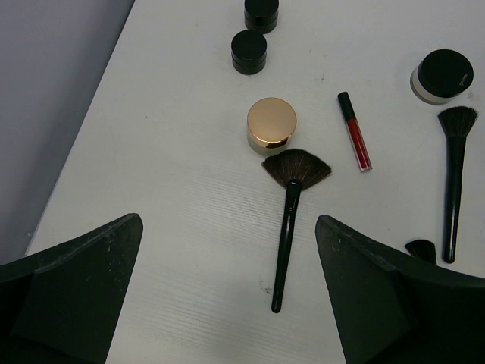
Question: For alignment with the tan round compact, what lateral step should the arm take?
Answer: 4.0 cm to the right

Question: State the distance between the gripper fingertips and the black fan brush at (x=295, y=168).
Answer: 21.5 cm

Question: How much more forward travel do the fingers need to be level with the tan round compact?
Answer: 18.4 cm

